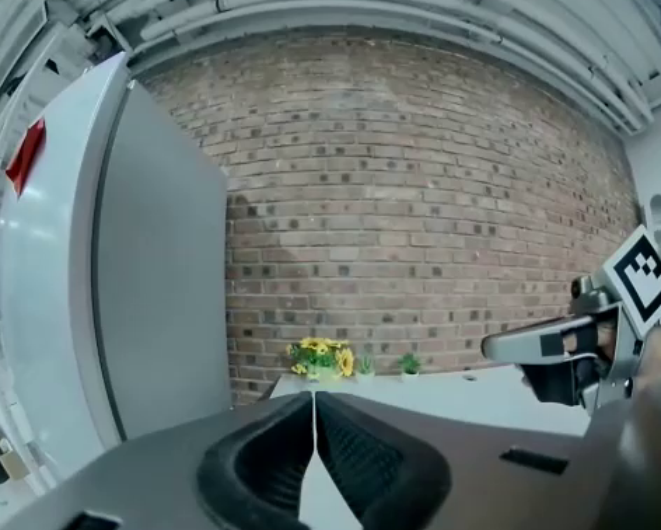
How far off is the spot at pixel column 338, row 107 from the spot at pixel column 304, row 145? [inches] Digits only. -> 9.4
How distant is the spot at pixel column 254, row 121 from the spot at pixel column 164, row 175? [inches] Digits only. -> 23.7
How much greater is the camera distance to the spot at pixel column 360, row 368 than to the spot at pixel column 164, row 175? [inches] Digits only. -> 11.9
